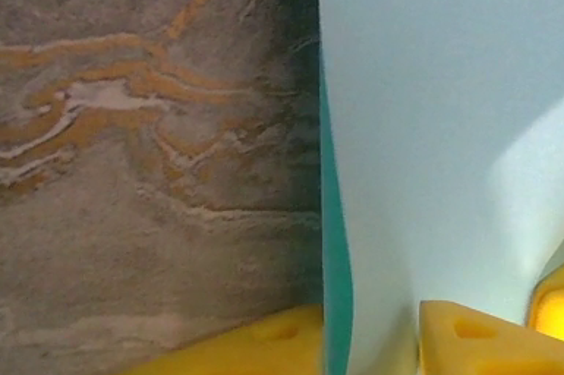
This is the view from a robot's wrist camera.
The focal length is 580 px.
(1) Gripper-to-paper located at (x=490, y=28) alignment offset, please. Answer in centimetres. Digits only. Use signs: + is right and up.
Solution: (2.1, 4.0)
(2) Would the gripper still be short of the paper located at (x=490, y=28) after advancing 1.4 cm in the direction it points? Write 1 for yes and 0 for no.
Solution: 1
